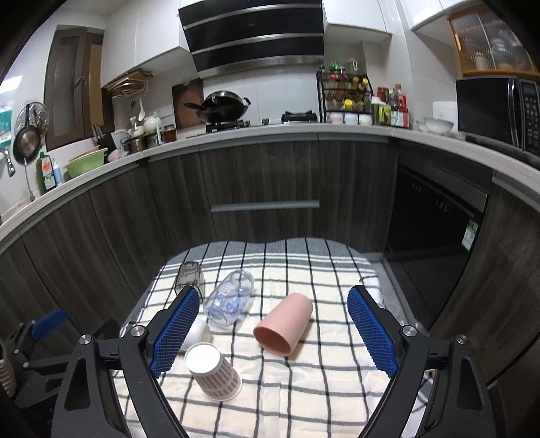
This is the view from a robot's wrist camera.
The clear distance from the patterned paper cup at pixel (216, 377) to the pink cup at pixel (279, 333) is 3.0 inches.
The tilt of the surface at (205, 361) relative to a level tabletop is 5 deg.
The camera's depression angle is 25 deg.
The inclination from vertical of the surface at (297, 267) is 90 deg.
